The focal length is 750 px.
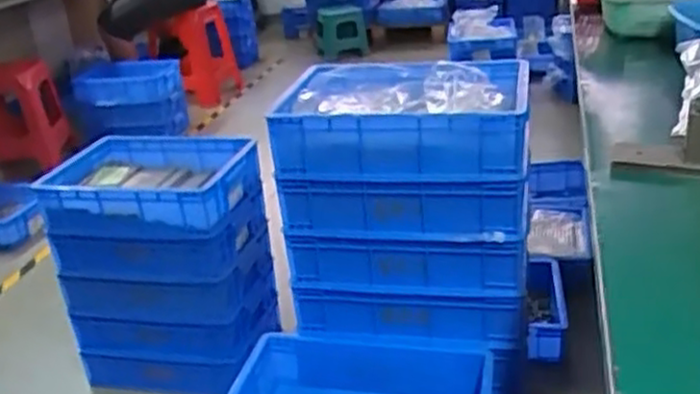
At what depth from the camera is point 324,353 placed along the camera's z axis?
1301mm

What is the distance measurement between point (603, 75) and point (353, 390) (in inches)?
27.57

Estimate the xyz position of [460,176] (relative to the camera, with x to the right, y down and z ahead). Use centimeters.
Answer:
(16.8, -3.1, 113.6)

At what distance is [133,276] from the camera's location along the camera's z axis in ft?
5.049

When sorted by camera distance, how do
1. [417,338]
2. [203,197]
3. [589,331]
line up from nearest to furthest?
[417,338] → [203,197] → [589,331]

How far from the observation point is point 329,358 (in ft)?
4.269

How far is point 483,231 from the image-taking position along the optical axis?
3.813 ft

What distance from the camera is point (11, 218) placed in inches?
91.09

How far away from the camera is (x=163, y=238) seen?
1.497 m

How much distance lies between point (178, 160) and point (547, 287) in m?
0.949

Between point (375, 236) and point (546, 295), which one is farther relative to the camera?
point (546, 295)

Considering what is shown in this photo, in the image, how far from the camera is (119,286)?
155.1 centimetres

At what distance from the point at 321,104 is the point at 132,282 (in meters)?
0.578

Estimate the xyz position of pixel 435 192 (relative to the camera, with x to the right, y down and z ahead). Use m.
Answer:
(0.132, -0.007, 1.156)

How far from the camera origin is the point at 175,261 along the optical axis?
1517mm

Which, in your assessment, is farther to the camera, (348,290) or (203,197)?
(203,197)

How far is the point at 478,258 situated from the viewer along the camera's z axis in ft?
3.906

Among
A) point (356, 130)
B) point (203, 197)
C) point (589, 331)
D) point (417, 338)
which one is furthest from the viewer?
point (589, 331)

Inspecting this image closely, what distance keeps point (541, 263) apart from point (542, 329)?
27.3 centimetres

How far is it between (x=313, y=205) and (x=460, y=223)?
9.33 inches

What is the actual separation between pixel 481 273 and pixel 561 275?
709 mm

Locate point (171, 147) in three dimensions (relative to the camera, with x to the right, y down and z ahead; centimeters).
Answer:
(-41.1, -11.4, 171.8)

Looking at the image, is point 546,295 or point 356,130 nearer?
point 356,130
